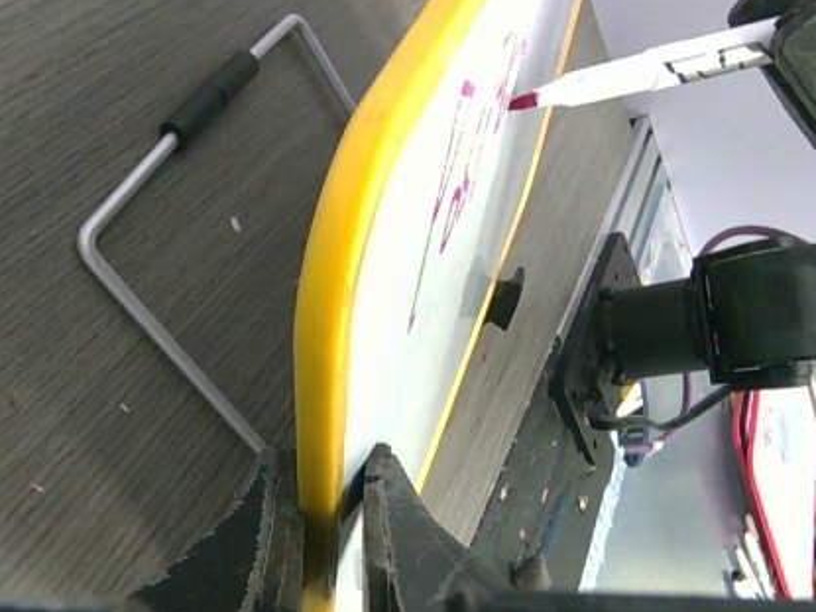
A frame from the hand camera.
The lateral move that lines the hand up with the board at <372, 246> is 0.6 cm right.
